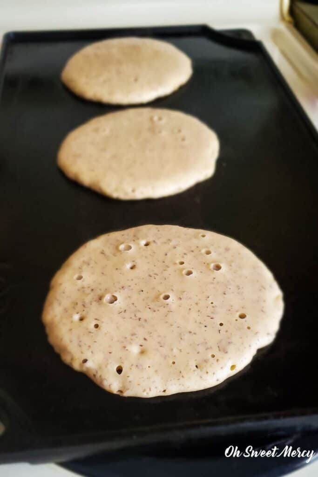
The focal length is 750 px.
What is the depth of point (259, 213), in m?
0.46
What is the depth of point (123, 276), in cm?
41.5
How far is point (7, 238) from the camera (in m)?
0.44
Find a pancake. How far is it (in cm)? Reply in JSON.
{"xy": [161, 309], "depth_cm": 39.9}
